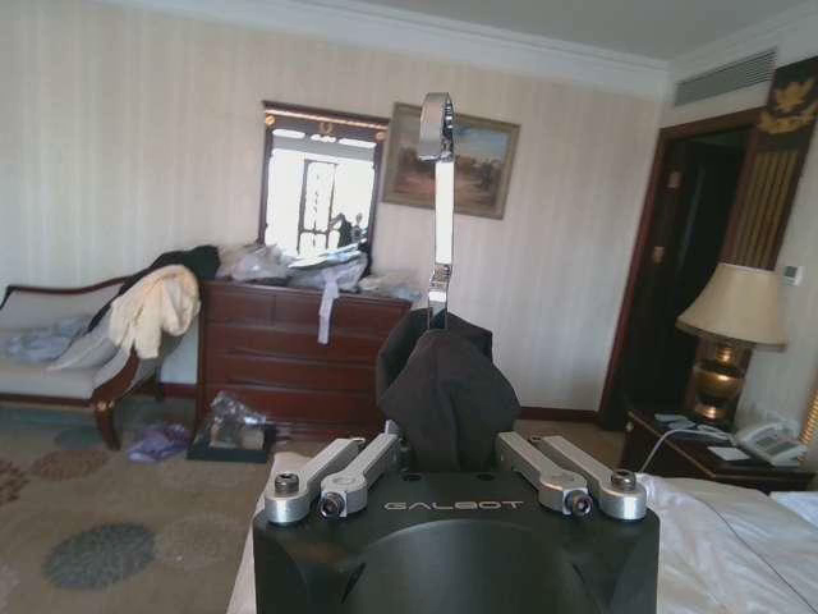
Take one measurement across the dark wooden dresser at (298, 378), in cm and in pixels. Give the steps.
Real size ≈ 82.8 cm
Edge pixels: (293, 430), (307, 291)
Size in the image = √((307 − 293)² + (430 − 291)²) = 140 px
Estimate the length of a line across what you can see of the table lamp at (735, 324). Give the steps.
Real size ≈ 58.6 cm
Edge pixels: (694, 383), (773, 273)
Size in the image = √((773 − 694)² + (383 − 273)²) = 135 px
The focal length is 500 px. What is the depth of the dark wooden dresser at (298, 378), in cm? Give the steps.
Distance = focal length × real size ÷ size in the image = 500 × 82.8 ÷ 140 = 295.7 cm
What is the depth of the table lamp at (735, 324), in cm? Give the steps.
Distance = focal length × real size ÷ size in the image = 500 × 58.6 ÷ 135 = 217.0 cm
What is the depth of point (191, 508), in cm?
221.1
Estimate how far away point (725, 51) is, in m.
2.778
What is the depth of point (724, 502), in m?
1.496
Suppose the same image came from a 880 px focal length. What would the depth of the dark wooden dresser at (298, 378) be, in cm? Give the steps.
Distance = focal length × real size ÷ size in the image = 880 × 82.8 ÷ 140 = 520.5 cm
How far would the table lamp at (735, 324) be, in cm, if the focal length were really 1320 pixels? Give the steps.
Distance = focal length × real size ÷ size in the image = 1320 × 58.6 ÷ 135 = 573.0 cm
